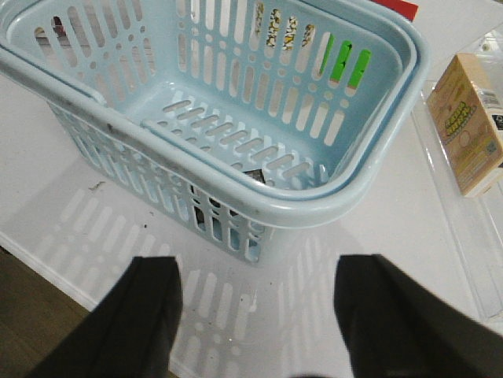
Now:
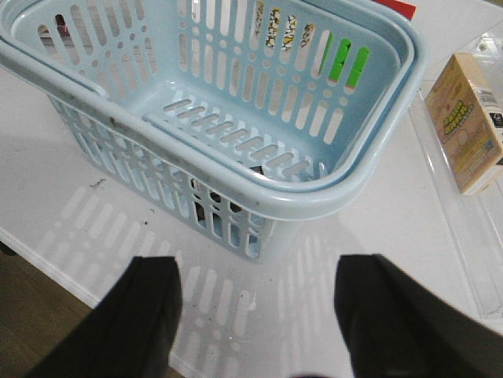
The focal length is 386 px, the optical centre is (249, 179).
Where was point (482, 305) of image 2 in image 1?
[483, 308]
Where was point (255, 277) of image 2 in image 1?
[255, 281]
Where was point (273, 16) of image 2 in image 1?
[274, 15]
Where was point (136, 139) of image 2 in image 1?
[134, 146]
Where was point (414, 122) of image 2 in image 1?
[415, 122]
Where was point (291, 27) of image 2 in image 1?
[291, 27]
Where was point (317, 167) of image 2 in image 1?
[317, 169]
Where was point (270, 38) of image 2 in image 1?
[271, 38]
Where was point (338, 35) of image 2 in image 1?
[339, 36]
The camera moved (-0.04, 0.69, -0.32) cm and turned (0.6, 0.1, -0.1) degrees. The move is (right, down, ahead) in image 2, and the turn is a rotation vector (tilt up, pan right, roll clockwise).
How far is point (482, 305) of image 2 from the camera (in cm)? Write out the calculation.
Match in image 1: (483, 308)
Lens distortion: small
With the camera's turn undone = (483, 308) rotated by (-0.6, -0.1, 0.1) degrees = (483, 313)
Disparity in y = 313 - 305 = 8 px, too small to triangulate
Depth by eye ≈ 39.2 cm
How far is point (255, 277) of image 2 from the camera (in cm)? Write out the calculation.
Match in image 1: (255, 281)
Lens distortion: small
With the camera's turn undone = (255, 281) rotated by (-0.6, -0.1, 0.1) degrees = (254, 285)
Disparity in y = 285 - 277 = 8 px, too small to triangulate
Depth by eye ≈ 38.8 cm
